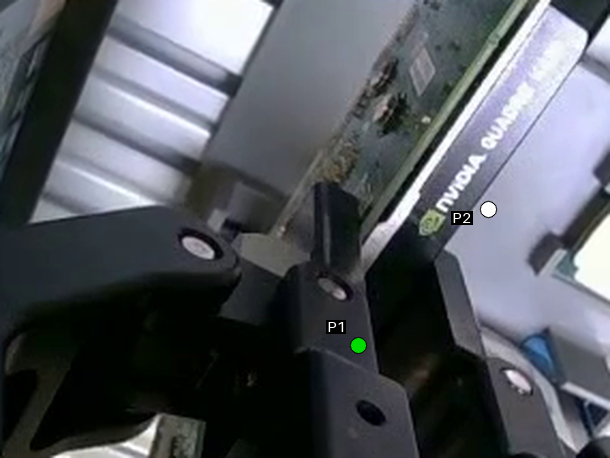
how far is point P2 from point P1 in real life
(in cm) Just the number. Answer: 25.2
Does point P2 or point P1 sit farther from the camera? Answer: point P2
